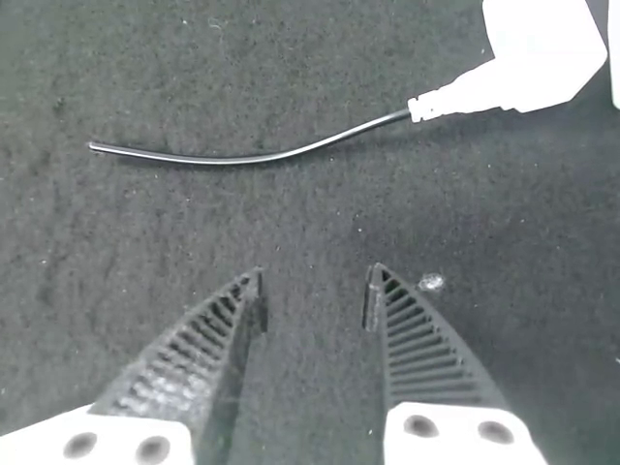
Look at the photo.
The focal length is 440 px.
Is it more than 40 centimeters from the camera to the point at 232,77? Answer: No
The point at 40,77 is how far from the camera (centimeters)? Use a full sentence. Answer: The point at 40,77 lies at roughly 20.0 centimeters from the camera.
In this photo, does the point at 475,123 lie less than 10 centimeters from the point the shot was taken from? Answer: No
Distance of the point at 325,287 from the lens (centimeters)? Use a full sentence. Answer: The depth of the point at 325,287 is 16.2 centimeters.
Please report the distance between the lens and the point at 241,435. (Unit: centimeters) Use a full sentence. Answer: Seen from the camera, the point at 241,435 lies at a depth of 15.9 centimeters.
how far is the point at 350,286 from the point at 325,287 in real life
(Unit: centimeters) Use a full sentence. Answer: The straight-line distance between the point at 325,287 and the point at 350,286 is 0.9 centimeters.
